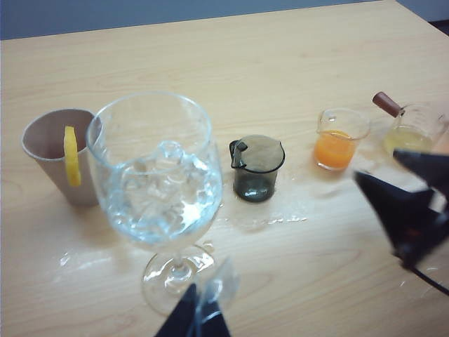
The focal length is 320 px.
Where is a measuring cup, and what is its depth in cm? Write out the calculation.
Position in the image: (257, 156)
Opposite edges: (255, 134), (261, 201)
Span in pixels = √((261 - 255)² + (201 - 134)²) = 67 px
Physical span ≈ 7.9 cm
Distance = focal length · physical span / span in pixels = 320 · 7.9 / 67 = 37.7 cm
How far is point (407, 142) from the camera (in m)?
0.44
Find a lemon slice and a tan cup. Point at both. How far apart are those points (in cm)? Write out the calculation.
Lemon slice: at (71, 147), depth ≈ 26.8 cm
Tan cup: at (43, 138), depth ≈ 33.3 cm
Difference in the image plane ≈ 6.3 cm
Depth difference = 33.3 - 26.8 = 6.5 cm
Distance = √(difference in the image plane² + depth difference²) = √(6.3² + 6.5²) = 9.1 cm
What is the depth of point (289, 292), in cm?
31.3
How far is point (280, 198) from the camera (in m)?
0.39
